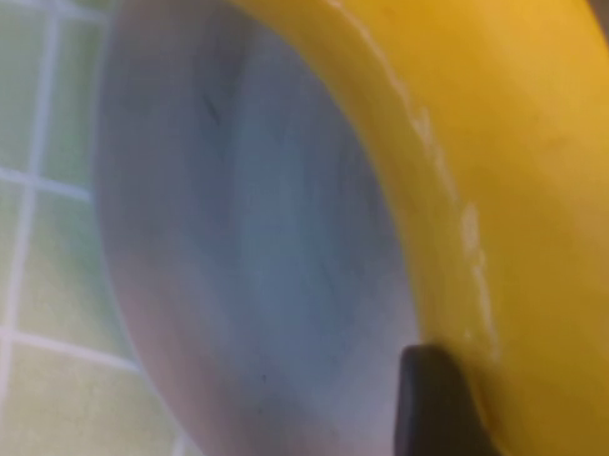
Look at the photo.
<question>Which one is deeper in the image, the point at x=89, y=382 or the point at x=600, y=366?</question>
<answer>point at x=89, y=382</answer>
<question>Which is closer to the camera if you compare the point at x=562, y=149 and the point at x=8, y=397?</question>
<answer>point at x=562, y=149</answer>
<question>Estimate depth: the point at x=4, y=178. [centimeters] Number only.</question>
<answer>17.3</answer>
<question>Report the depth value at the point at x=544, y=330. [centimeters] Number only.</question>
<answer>10.7</answer>
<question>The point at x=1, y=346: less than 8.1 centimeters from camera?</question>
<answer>No.</answer>
